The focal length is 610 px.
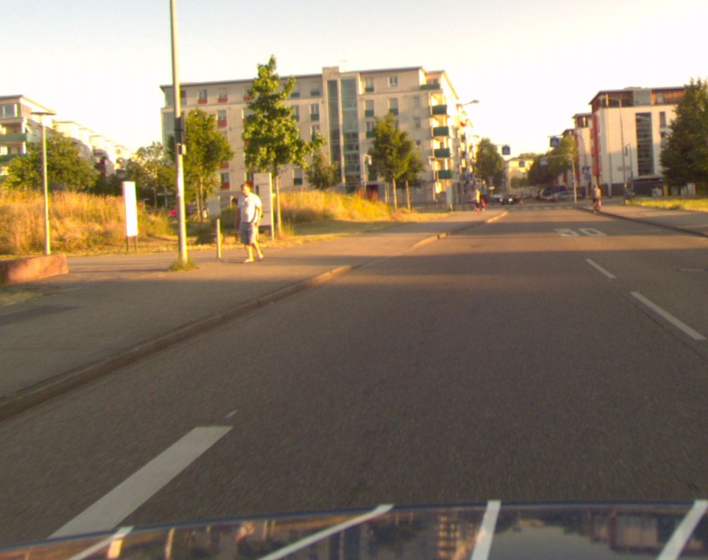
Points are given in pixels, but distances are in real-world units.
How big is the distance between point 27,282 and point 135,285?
2.19 meters

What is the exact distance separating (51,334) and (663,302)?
25.8 feet

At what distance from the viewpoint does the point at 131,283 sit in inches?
502

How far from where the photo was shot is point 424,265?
1402cm

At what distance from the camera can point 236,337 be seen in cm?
810

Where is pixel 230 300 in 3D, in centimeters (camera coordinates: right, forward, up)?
(-170, 1001, -25)

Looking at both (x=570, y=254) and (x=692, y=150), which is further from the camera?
(x=692, y=150)

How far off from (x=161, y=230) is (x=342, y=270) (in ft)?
45.6

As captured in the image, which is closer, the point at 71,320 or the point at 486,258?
the point at 71,320

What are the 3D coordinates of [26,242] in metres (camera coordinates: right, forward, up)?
(-10.23, 23.16, 1.43)

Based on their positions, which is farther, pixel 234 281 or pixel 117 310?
pixel 234 281

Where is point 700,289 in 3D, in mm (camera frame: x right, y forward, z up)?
(5524, 8933, -219)

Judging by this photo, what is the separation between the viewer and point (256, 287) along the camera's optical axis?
1124 centimetres

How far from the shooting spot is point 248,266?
14431 millimetres

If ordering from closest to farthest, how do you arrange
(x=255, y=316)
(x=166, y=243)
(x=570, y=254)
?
1. (x=255, y=316)
2. (x=570, y=254)
3. (x=166, y=243)

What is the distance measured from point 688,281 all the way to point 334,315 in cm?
614

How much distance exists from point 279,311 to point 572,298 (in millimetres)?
4349

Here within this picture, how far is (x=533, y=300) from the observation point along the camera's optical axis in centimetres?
909

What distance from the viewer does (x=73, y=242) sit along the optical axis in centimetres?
2295

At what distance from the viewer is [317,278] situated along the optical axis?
12.0m

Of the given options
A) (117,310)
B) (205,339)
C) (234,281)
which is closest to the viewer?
(205,339)

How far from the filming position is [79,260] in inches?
767

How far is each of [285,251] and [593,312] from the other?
11.5 meters
